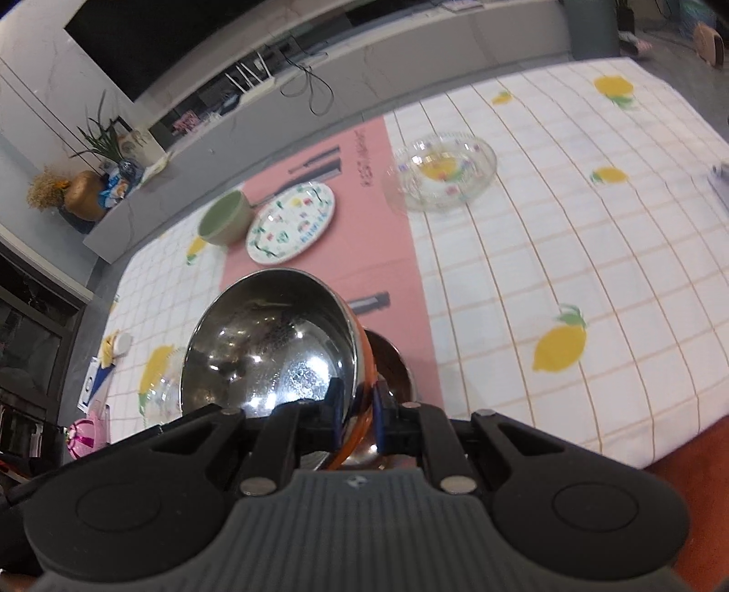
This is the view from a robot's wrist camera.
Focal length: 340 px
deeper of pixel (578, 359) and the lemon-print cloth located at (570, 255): lemon-print cloth located at (570, 255)
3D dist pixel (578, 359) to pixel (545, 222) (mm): 142
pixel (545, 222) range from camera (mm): 295
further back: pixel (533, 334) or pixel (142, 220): pixel (142, 220)
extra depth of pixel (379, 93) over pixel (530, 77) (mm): 852
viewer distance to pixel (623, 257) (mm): 241
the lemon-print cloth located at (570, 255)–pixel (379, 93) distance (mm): 1336
